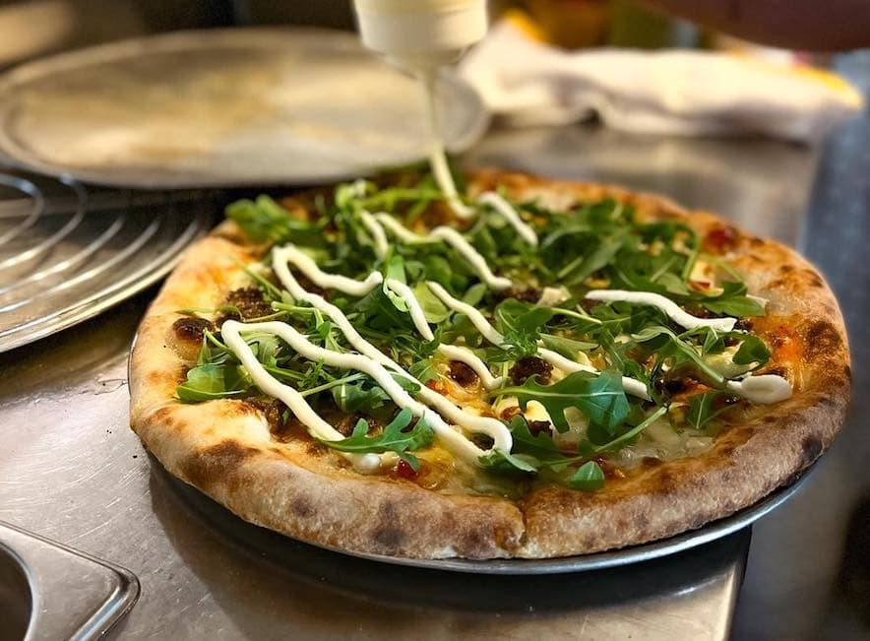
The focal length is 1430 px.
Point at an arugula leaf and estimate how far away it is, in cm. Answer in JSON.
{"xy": [579, 397], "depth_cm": 62.9}
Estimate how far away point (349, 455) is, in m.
0.623
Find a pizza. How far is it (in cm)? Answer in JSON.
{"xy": [484, 367], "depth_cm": 68.1}
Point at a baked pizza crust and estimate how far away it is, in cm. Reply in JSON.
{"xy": [484, 521], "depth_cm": 58.0}
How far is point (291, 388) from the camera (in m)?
0.661
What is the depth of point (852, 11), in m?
0.790
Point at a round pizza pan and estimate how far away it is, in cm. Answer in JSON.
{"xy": [465, 565], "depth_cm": 57.3}
